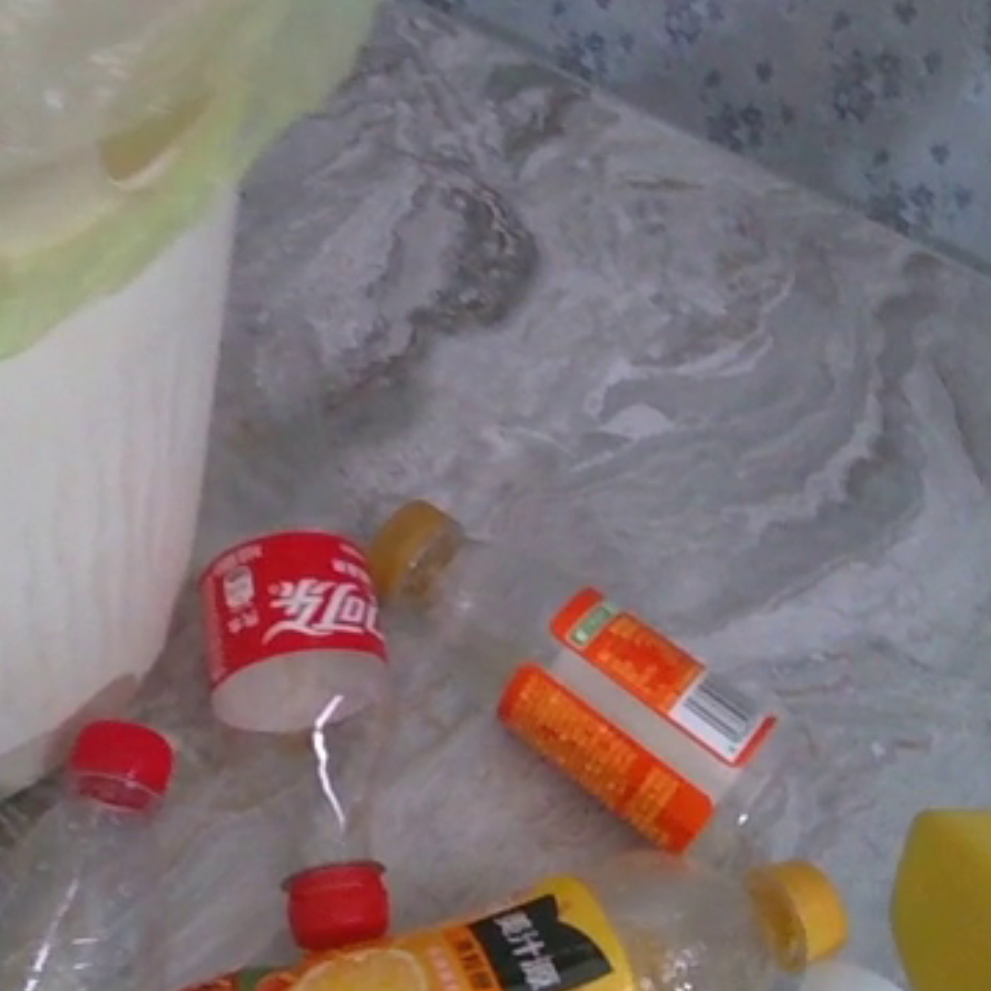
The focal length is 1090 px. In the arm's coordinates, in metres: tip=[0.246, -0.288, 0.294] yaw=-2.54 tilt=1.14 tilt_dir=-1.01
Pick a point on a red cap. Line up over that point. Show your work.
Red cap: pixel (338, 904)
Spot straight below the gripper: below the image
Error right in the image ≈ 0.019 m
Error up in the image ≈ 0.070 m
Image right, in the arm's axes = (cos(yaw), sin(yaw)) = (cos(-2.54), sin(-2.54)) = (-0.824, -0.566)
Image up, in the arm's axes = (-sin(yaw), cos(yaw)) = (0.566, -0.824)
Move = error right × image right + error up × image up = 0.019 × (-0.824, -0.566) + 0.070 × (0.566, -0.824) = (0.024, -0.068) m
Target = tip + move = (0.246, -0.288) + (0.024, -0.068) = (0.270, -0.356) m
Distance to move = √(0.024² + (-0.068)²) = 0.072 m
Lined up before the move (within 0.02 m)? 0.072 ≥ 0.02, so no
